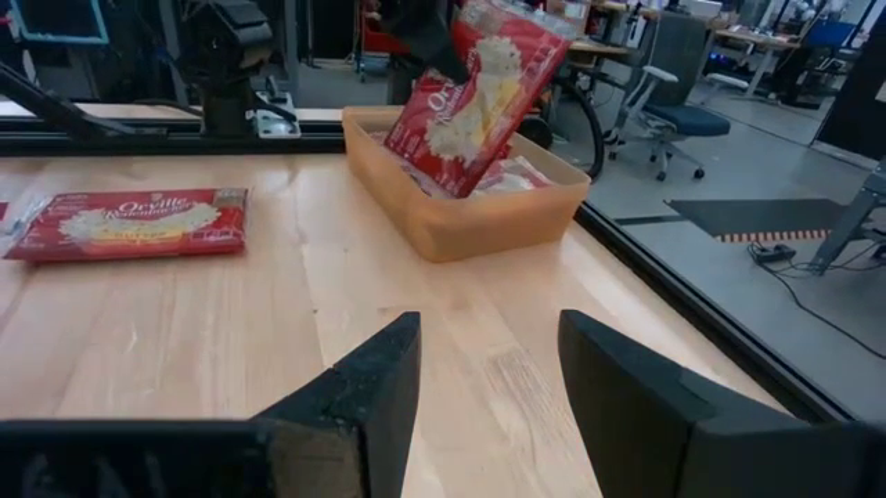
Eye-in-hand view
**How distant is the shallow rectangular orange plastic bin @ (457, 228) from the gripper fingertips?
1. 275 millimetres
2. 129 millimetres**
1.

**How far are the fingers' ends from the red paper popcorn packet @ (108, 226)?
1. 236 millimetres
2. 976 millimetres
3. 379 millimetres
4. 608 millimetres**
3.

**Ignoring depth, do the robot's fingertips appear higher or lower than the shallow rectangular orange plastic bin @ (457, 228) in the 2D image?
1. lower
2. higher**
1.

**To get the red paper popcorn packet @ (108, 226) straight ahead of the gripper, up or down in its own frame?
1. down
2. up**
1.

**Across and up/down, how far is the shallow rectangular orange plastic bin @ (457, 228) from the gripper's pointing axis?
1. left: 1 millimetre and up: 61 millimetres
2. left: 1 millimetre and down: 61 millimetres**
2.

